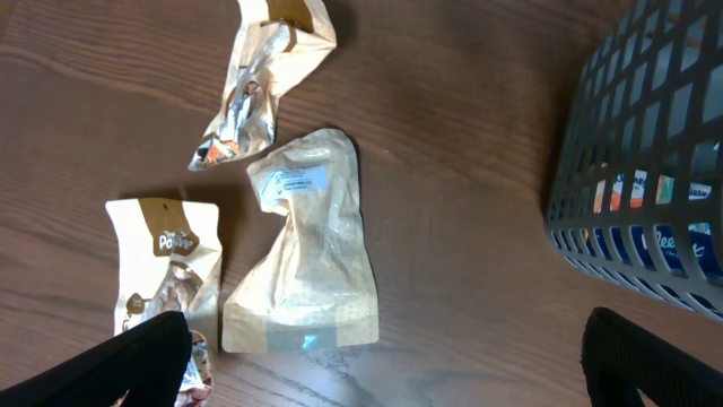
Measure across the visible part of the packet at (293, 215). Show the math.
Actual size ≈ 20.8 cm
Edges: (290, 142), (301, 349)
Size in pixels = √((301 − 290)² + (349 − 142)²) = 207 px
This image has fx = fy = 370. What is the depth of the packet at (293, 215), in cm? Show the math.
Depth = focal length × actual size / size in pixels = 370 × 20.8 / 207 = 37.2 cm
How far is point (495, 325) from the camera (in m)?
0.376
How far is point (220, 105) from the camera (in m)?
0.418
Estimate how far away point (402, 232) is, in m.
0.391
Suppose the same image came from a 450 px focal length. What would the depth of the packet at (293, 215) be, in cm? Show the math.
Depth = focal length × actual size / size in pixels = 450 × 20.8 / 207 = 45.2 cm
